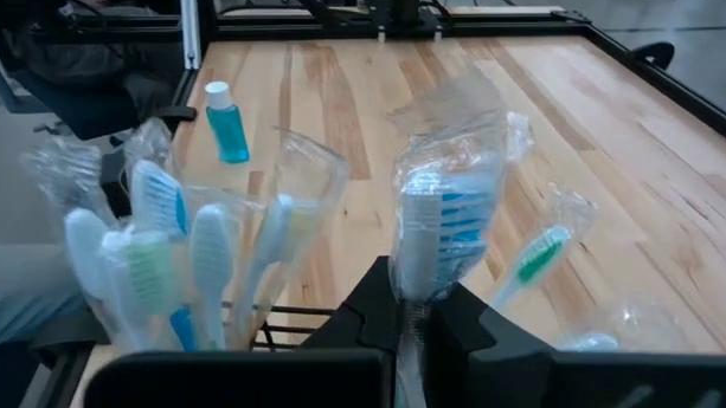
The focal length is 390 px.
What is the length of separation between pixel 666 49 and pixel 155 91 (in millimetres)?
1115

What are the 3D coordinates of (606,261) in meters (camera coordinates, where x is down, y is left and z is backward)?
(0.054, -0.229, -0.356)

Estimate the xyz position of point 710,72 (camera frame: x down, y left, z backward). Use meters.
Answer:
(-0.975, -2.575, -2.823)

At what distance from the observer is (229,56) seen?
2.161 feet

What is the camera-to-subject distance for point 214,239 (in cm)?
12.7

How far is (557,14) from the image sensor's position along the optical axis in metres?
0.82

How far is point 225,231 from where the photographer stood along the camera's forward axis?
12.7cm

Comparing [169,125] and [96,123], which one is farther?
[96,123]

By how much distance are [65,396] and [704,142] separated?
28.97 inches

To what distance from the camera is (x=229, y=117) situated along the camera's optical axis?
0.41 meters

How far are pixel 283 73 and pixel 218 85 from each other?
0.791 feet

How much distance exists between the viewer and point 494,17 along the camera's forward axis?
2.625 ft

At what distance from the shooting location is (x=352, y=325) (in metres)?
0.07

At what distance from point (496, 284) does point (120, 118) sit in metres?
1.19

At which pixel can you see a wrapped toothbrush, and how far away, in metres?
[444,212], 0.080 metres

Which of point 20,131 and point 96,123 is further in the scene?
point 20,131

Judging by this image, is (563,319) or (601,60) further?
(601,60)

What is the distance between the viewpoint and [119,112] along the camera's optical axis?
3.669 ft
